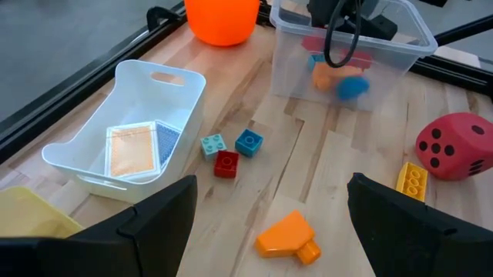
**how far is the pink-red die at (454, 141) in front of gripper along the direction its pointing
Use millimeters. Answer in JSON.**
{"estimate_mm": 247}

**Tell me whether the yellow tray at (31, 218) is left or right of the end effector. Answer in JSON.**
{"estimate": "left"}

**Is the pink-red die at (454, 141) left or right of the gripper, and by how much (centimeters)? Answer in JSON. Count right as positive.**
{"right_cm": 29}

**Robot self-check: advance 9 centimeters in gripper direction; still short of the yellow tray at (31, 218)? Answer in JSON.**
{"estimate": true}

